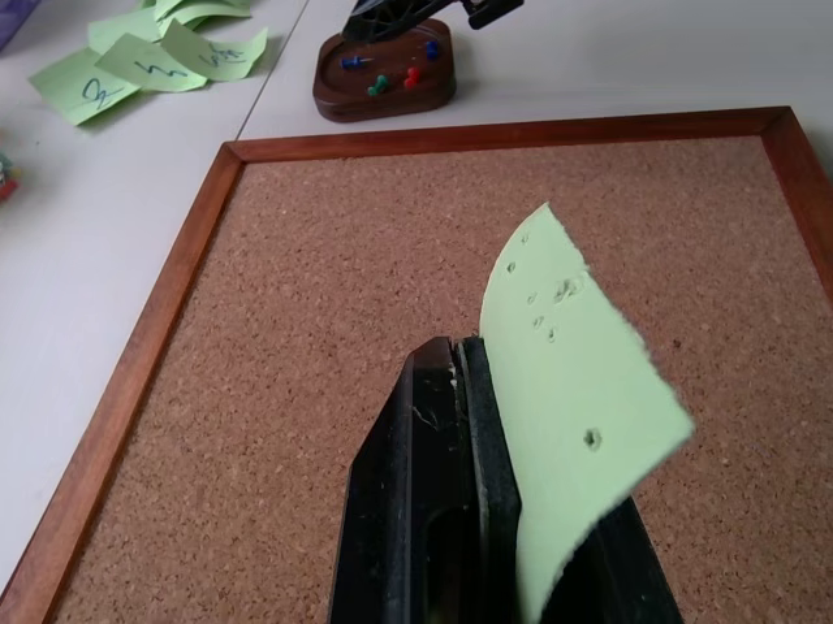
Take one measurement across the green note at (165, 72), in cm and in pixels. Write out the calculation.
Real size ≈ 6.8 cm
Edges: (110, 48), (197, 87)
Apparent size = √((197 - 110)² + (87 - 48)²) = 95 px
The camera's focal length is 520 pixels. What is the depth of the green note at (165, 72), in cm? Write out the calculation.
Distance from the camera = focal length × real size / apparent size = 520 × 6.8 / 95 = 37.2 cm
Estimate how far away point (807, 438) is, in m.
0.158
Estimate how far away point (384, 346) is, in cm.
20.4
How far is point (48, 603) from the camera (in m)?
0.165
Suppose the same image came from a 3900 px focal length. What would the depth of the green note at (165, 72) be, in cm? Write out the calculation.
Distance from the camera = focal length × real size / apparent size = 3900 × 6.8 / 95 = 279.2 cm
